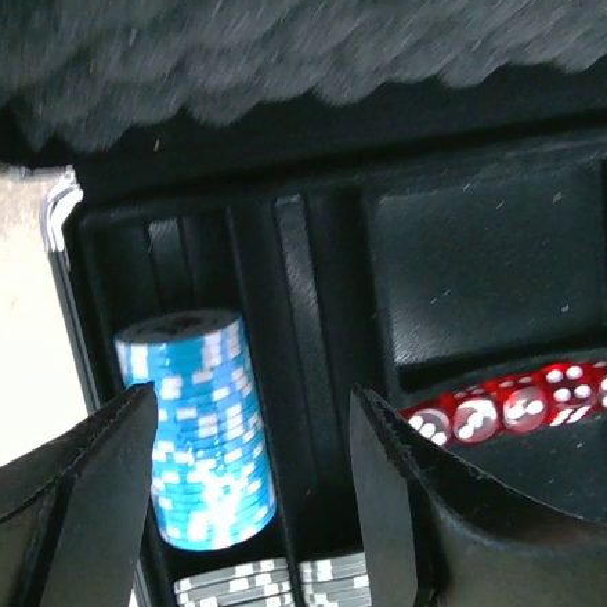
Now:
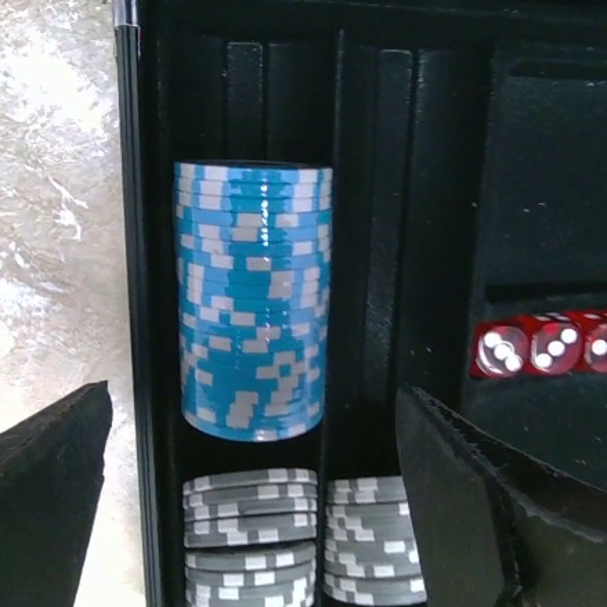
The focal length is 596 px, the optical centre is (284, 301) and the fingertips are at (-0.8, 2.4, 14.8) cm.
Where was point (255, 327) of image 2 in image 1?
[194, 462]
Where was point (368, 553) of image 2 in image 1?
out of view
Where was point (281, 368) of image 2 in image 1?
[223, 489]
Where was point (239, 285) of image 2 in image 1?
[175, 432]
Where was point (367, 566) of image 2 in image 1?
out of view
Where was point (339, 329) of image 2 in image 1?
[283, 434]
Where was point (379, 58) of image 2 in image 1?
[275, 209]
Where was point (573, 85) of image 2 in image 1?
[450, 191]
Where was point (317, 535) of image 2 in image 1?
out of view
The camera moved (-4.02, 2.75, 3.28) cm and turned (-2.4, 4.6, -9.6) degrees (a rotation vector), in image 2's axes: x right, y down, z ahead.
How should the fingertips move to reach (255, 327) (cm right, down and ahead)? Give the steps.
In image 1: (194, 462)
Lens distortion: small
With the camera's turn undone = (194, 462) rotated by (2.4, -4.6, 9.6) degrees = (122, 417)
Shift in x = 122 − 255 = -133 px
Pixels from centre = 122 − 284 = -162 px
Depth = (focal length × move right − pixels from centre × move ahead) / shift = (596 × (-4.02) − (-162) × 3.28) / (-133) = (-2395.92 − (-531.36)) / (-133) = -1864.56 / (-133) = 14.0 cm
Right of the camera = (x − centre x) × depth / focal length = (255 − 284) × 14.0 / 596 = -0.7 cm
Down from the camera = (y − centre y) × depth / focal length = (327 − 301) × 14.0 / 596 = 0.6 cm
From the fingertips = (right, down, depth) − fingertips = (-0.7, 0.6, 14.0) − (-0.8, 2.4, 14.8) = (0.1, -1.8, -0.8) cm
Would the fingertips close on that exact spot? maybe
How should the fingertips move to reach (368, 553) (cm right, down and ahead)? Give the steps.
In image 1: out of view, so can't triangulate
Estimated depth ≈ 17.3 cm
Right of the camera = (x − centre x) × depth / focal length = (368 − 284) × 17.3 / 596 = 2.4 cm
Down from the camera = (y − centre y) × depth / focal length = (553 − 301) × 17.3 / 596 = 7.3 cm
From the fingertips = (right, down, depth) − fingertips = (2.4, 7.3, 17.3) − (-0.8, 2.4, 14.8) = (3.2, 4.9, 2.5) cm
Would the fingertips close on that exact spot? no
